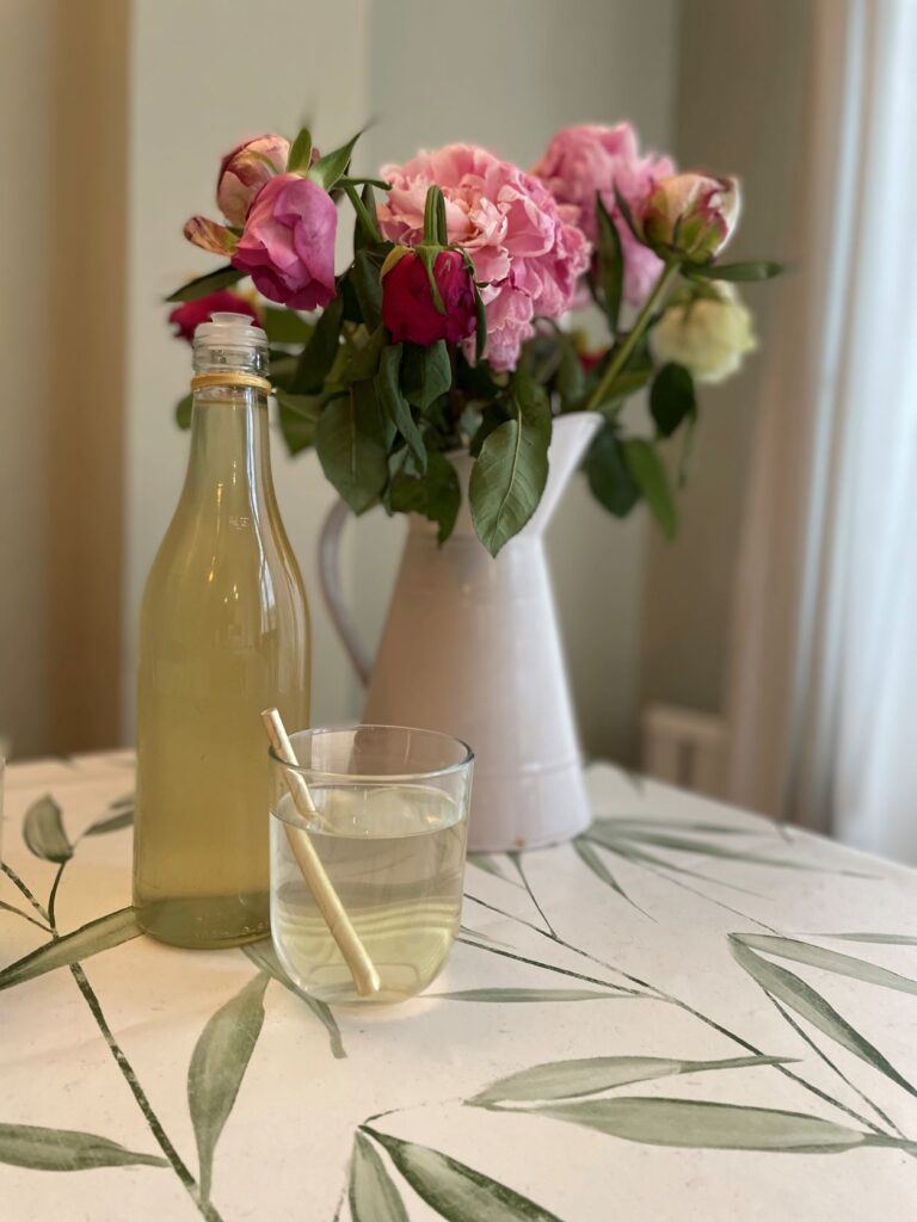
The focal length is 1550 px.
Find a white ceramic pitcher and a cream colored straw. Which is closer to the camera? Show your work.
White ceramic pitcher: pixel (480, 658), depth: about 83.1 cm
Cream colored straw: pixel (315, 865), depth: about 64.3 cm
Compare the depths: 64.3 < 83.1
Answer: cream colored straw
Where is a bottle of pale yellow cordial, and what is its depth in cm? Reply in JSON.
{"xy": [216, 661], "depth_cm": 69.4}
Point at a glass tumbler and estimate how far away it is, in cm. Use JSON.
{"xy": [370, 856], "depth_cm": 64.0}
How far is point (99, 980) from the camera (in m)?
0.68
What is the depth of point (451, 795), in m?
0.66
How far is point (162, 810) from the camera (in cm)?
70.7
